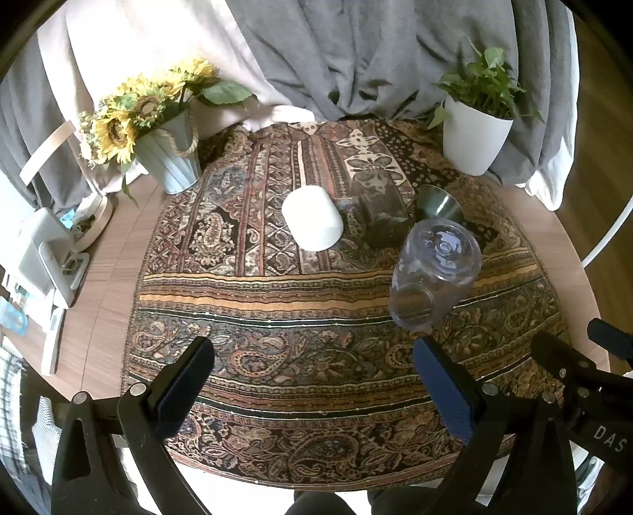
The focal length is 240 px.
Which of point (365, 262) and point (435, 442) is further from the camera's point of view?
point (365, 262)

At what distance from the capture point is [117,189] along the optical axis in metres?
0.510

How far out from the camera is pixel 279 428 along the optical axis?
0.684ft

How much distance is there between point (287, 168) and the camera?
435 mm

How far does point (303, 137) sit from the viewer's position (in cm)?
49.5

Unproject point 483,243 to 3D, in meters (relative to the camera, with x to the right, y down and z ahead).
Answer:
(0.258, -0.037, 0.304)

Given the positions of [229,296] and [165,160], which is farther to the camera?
[165,160]

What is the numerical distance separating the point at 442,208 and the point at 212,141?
1.649 ft

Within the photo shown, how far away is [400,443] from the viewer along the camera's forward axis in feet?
0.613

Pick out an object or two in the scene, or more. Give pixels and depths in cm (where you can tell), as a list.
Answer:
- white plant pot (473, 139): 32.4 cm
- round wooden table (107, 277): 34.3 cm
- sunflower pot (170, 157): 36.3 cm
- clear plastic cup (433, 273)
- white cup (313, 218): 28.1 cm
- dark glass (378, 206)

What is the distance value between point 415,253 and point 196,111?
527 mm

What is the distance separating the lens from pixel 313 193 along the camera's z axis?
292 millimetres

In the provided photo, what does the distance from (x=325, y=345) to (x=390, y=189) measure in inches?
8.22

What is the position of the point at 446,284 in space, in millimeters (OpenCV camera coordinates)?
(94, 11, 153)

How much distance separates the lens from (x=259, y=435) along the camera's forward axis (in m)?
0.205

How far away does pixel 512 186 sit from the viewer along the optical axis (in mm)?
379

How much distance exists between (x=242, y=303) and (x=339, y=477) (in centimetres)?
23.2

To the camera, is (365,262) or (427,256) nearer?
(427,256)
